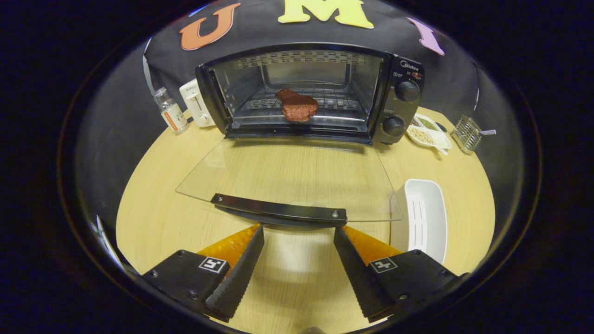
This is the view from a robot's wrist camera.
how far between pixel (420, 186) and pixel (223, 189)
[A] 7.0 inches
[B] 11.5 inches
[B]
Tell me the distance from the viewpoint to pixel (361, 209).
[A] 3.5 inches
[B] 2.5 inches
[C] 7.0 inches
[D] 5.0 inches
[C]
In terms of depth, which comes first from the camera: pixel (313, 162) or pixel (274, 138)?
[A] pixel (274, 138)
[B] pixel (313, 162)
[B]
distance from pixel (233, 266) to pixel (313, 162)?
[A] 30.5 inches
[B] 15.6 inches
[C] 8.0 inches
[C]
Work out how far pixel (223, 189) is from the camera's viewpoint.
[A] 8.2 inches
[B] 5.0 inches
[A]
